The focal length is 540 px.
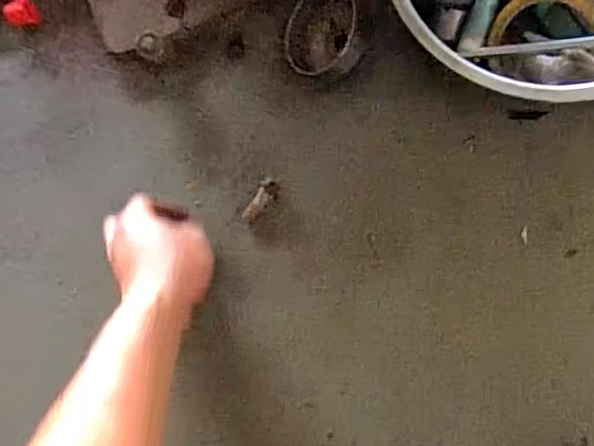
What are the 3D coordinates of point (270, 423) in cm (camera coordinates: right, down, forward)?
(-2.3, 19.7, 52.2)

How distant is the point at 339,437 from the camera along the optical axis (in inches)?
20.47

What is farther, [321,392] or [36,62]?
[36,62]

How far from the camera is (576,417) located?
1.506 feet

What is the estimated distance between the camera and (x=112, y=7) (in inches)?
23.00

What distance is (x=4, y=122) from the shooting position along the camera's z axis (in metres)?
0.60

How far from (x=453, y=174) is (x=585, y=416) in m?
0.26

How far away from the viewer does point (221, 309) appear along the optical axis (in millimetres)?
526

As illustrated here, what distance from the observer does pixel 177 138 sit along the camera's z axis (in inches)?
22.26

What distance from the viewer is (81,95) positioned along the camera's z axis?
0.59m

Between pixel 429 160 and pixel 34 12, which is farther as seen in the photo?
pixel 34 12

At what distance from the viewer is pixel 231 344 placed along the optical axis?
0.53 meters

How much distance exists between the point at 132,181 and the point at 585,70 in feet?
1.39

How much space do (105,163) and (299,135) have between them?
0.19 metres

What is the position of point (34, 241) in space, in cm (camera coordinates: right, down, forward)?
(-24.7, 2.1, 56.6)

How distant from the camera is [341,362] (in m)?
0.53

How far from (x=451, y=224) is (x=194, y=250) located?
24.1 cm

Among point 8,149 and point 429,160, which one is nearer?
point 429,160

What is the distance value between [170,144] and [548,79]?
1.172 feet

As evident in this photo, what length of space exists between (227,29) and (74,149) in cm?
19.4

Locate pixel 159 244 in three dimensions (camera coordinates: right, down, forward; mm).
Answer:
(-100, 18, 431)
